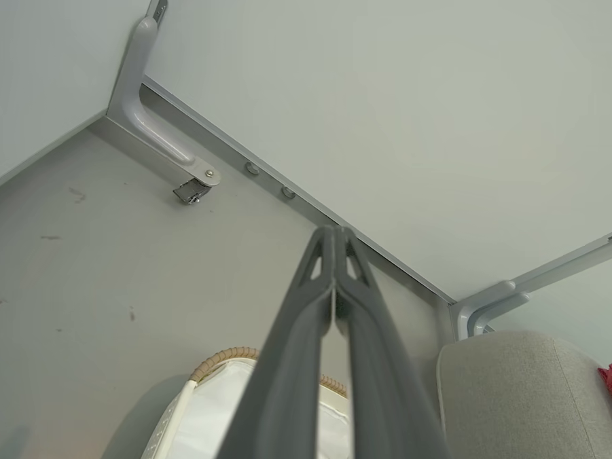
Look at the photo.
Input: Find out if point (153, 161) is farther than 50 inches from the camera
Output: no
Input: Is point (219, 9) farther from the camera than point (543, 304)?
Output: no
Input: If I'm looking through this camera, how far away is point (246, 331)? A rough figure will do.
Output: It's about 23 inches away.
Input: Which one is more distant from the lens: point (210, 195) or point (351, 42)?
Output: I'd go with point (210, 195).
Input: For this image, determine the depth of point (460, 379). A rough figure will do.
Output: Around 23 inches.
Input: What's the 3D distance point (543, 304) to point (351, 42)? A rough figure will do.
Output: It comes to 33 inches.
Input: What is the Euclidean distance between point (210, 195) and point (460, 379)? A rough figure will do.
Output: Around 23 inches, point to point.
